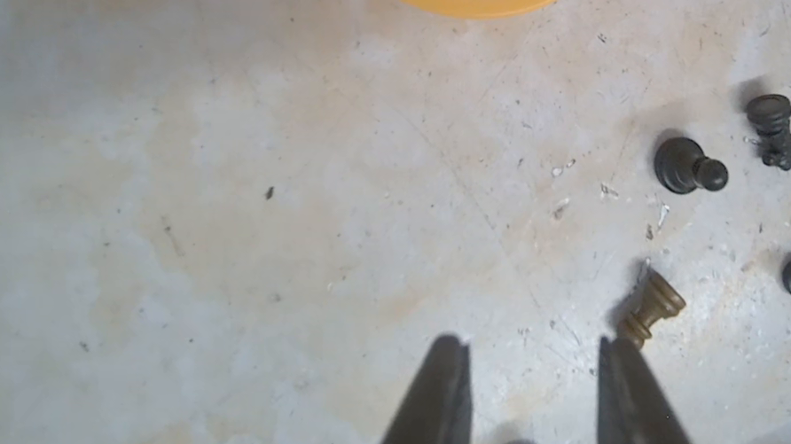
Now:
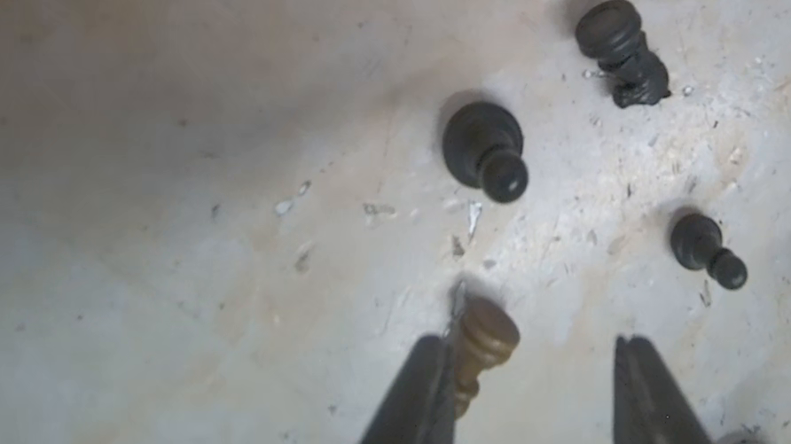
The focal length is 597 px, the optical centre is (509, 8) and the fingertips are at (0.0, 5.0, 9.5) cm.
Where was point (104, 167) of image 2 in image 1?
[471, 116]
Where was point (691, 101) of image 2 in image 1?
out of view
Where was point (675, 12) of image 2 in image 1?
out of view
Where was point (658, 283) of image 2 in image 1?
[770, 303]
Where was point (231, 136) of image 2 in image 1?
[541, 118]
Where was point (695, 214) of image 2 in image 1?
out of view
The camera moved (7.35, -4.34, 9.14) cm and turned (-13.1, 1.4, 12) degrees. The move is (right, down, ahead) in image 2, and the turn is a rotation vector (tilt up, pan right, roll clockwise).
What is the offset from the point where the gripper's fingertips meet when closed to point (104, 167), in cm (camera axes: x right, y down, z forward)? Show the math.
In image 1: (471, 116)
Lens distortion: small
Without the rotation = (471, 116) rotated by (13.1, -1.4, -12) degrees = (466, -14)
Shift in x = 466 - 104 = 362 px
Pixels from centre = 466 - 509 = -43 px
Depth = (focal length × move right - pixels from centre × move ahead) / shift = (597 × 7.35 - (-43) × 9.14) / 362 = (4387.95 - (-393.02)) / 362 = 4780.97 / 362 = 13.2 cm
Right of the camera ≈ -9.0 cm
Down from the camera ≈ 3.3 cm
Offset = (right, down, depth) - fingertips = (-9.0, 3.3, 13.2) - (0.0, 5.0, 9.5) = (-9.0, -1.7, 3.7) cm
Would closing now pinch that exact spot? no
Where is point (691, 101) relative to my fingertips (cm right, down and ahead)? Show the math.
In image 1: out of view, so can't triangulate
Depth ≈ 17.2 cm
Right of the camera ≈ 5.2 cm
Down from the camera ≈ 2.5 cm
Offset = (right, down, depth) - fingertips = (5.2, 2.5, 17.2) - (0.0, 5.0, 9.5) = (5.2, -2.5, 7.7) cm
Would closing now pinch that exact spot? no
